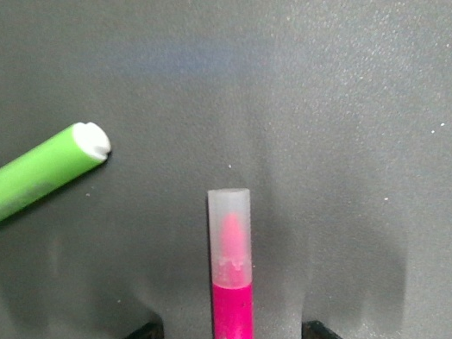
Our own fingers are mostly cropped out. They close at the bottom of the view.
### Measure the sideways offset of the green marker located at (32,178) from the jaws. Give it in metres. A rough figure will do.
Left: 0.07 m.

### Up or down relative to the camera picture to get the arm pointing at the pink marker located at (232,311)?
Up.

### Camera frame question: should the TCP go up or down to point at the green marker located at (32,178)?
Up.

